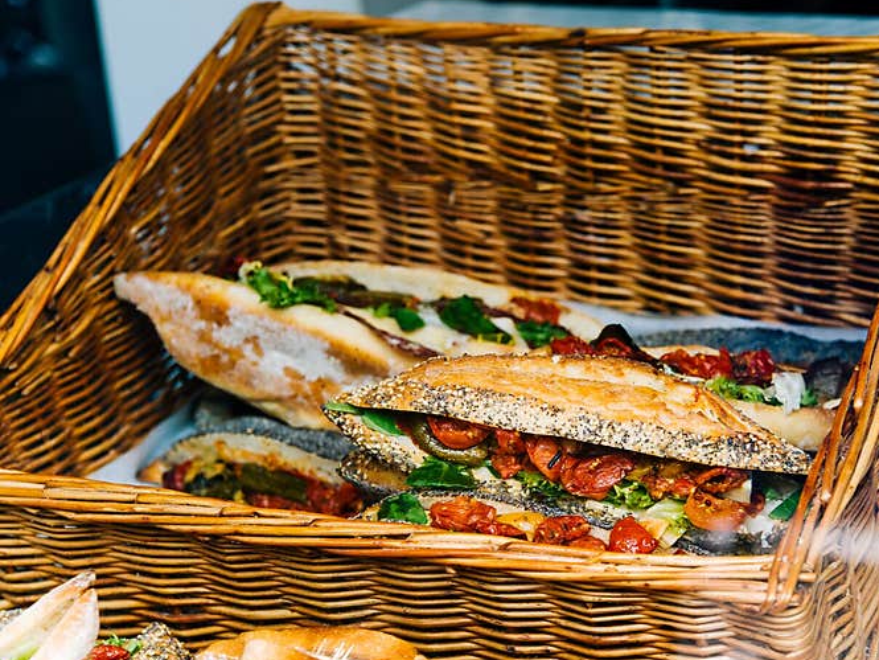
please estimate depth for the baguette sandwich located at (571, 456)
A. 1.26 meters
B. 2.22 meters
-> A.
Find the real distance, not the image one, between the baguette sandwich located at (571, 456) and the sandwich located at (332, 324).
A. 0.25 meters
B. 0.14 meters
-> A.
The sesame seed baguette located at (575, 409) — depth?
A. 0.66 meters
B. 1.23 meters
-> B.
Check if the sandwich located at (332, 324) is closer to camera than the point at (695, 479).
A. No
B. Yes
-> A.
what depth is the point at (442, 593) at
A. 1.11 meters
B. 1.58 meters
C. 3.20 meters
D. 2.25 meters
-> A.
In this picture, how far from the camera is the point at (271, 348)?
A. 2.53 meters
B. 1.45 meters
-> B.
